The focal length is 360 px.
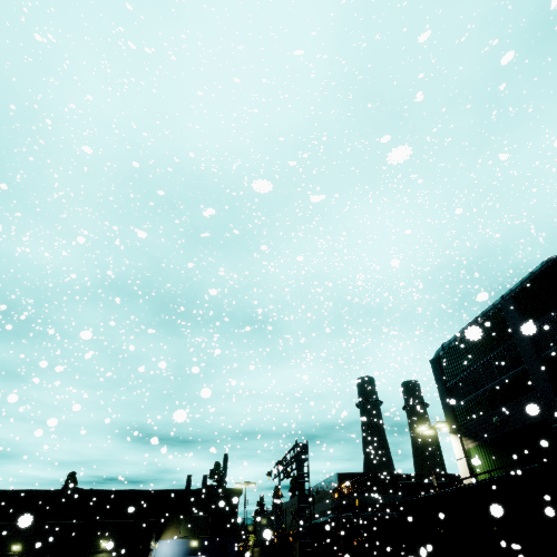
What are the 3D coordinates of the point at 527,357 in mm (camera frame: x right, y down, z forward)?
(13937, 4449, 18694)

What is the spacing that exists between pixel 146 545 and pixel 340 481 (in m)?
22.5

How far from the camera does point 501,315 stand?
21.3 metres

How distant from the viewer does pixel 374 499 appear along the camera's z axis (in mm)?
41319

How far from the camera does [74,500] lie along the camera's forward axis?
44.2 m

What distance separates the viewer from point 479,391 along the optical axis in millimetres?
21939

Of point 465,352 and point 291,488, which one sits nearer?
point 465,352

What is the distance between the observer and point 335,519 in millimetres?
37400

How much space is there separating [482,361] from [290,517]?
5432cm

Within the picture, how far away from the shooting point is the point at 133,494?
4537cm

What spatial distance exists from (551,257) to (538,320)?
373 centimetres

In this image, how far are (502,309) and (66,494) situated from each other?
52776 millimetres

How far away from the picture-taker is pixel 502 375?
2049cm

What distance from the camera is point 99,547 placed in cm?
3593

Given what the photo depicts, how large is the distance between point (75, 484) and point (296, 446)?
62.6 metres

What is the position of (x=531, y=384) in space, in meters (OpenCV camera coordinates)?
(14.01, 5.93, 18.32)

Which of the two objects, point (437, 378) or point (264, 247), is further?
point (437, 378)

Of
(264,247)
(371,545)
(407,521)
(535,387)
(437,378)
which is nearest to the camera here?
(264,247)

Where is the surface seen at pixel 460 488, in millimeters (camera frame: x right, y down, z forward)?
(8526, 9857, 15326)

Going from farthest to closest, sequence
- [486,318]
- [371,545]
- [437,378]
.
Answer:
1. [371,545]
2. [437,378]
3. [486,318]

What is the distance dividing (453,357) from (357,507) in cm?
2710

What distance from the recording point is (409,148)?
2.39 m
